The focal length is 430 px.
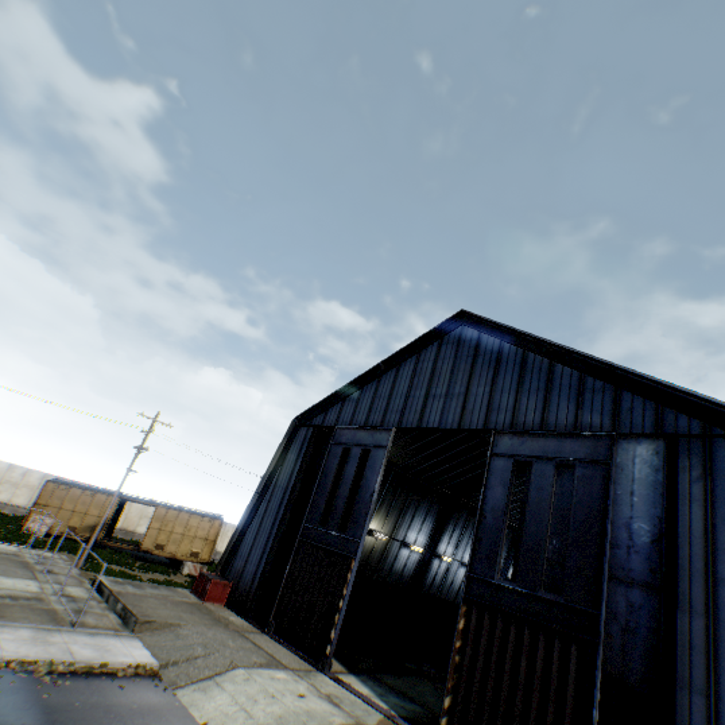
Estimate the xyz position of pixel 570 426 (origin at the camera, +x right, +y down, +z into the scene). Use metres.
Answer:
(7.67, 2.40, 15.30)

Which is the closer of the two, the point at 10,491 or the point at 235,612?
the point at 235,612

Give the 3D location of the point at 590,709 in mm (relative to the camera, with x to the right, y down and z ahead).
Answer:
(6150, 9324, 11153)

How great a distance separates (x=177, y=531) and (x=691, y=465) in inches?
1350

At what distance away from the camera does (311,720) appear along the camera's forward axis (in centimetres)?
1284

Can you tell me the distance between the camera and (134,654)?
15413mm

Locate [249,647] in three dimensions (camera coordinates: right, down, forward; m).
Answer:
(-4.52, 11.76, 18.00)

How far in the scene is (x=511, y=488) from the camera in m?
15.6

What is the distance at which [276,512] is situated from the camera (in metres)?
25.2

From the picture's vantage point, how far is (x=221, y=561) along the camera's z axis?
26.3 meters

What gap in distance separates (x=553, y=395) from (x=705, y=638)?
27.4 ft

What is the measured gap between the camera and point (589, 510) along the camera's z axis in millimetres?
13398

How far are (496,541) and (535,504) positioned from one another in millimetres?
1926

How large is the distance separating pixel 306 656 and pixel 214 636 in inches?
154

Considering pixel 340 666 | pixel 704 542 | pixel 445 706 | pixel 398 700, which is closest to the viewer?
pixel 704 542

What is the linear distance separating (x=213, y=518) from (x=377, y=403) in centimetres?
2030

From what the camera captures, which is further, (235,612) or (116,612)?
(235,612)

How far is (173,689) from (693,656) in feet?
49.4

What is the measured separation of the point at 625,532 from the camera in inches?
493

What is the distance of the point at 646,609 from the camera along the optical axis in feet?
37.3

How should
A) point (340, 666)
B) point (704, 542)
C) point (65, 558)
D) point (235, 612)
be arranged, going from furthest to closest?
point (65, 558) > point (235, 612) > point (340, 666) > point (704, 542)

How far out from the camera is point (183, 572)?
110 feet

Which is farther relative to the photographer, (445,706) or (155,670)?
(155,670)
